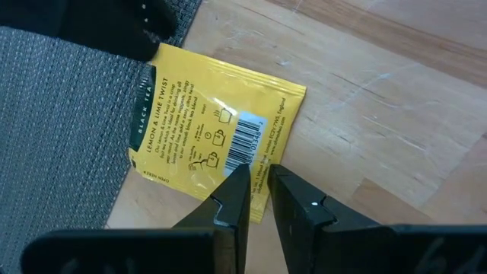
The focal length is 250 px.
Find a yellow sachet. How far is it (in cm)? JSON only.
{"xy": [215, 109], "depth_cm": 11.0}
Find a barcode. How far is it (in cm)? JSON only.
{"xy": [251, 122], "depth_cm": 10.7}
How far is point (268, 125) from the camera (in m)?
0.107
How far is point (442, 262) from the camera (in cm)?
3.6
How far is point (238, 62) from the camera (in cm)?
11.7
